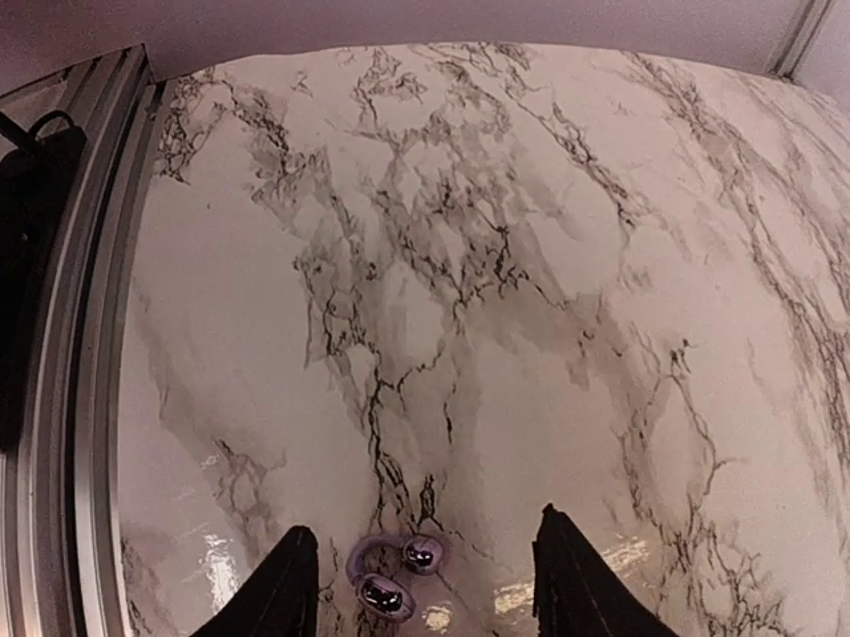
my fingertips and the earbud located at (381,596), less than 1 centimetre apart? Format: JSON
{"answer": false}

